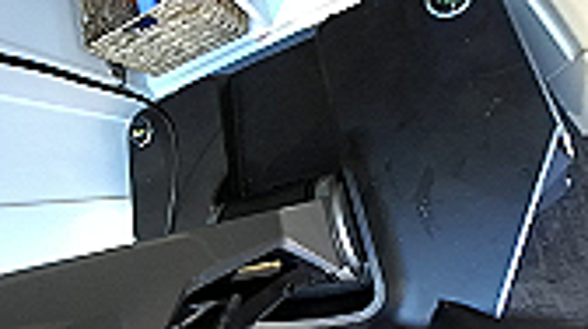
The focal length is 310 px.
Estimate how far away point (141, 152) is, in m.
0.583
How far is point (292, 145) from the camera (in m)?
0.481
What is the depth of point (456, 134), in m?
0.362
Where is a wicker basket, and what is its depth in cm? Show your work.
Location: (187, 26)
Endpoints: (85, 38), (236, 38)
Size in pixels = 236 - 85 = 151 px
Physical size: about 32.6 cm
Distance from the camera = focal length * physical size / size in pixels = 310 * 32.6 / 151 = 66.9 cm
